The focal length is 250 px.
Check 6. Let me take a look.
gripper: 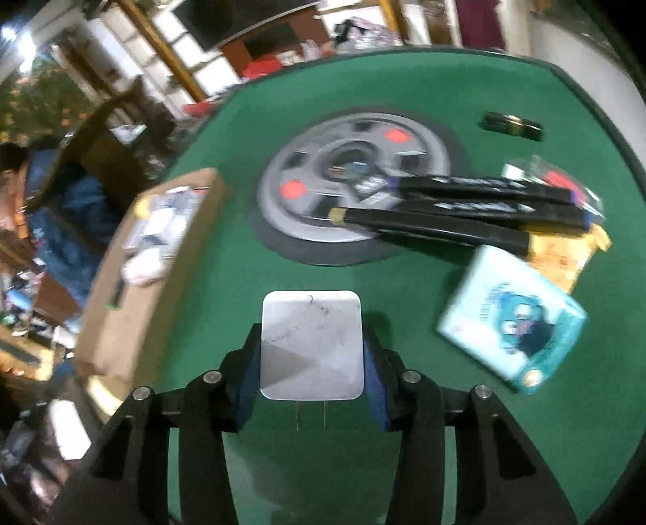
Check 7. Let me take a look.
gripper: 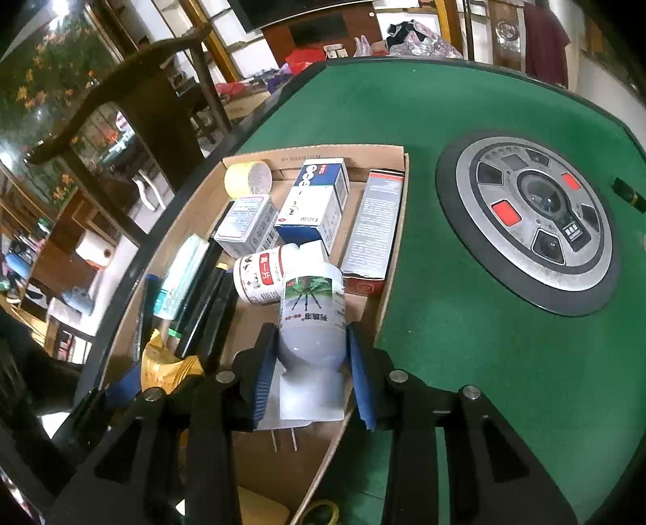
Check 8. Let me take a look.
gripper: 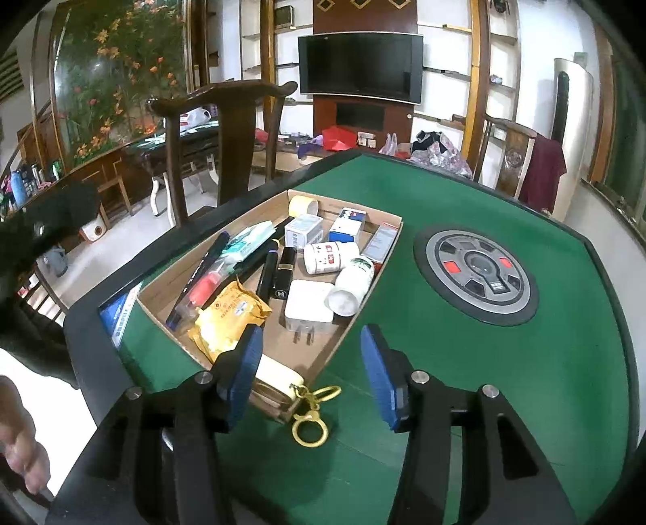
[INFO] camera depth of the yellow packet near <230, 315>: 21 cm
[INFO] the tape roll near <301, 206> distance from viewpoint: 37 cm
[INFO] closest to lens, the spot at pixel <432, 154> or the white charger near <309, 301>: the white charger near <309, 301>
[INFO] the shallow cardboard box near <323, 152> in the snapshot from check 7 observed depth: 20 cm
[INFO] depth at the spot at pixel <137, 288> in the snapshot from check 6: 28 cm
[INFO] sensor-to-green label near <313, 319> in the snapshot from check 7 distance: 11 cm
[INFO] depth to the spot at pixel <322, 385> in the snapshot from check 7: 10 cm
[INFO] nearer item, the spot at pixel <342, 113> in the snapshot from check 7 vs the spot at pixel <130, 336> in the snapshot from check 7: the spot at pixel <130, 336> in the snapshot from check 7
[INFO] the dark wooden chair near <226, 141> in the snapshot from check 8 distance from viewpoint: 49 cm
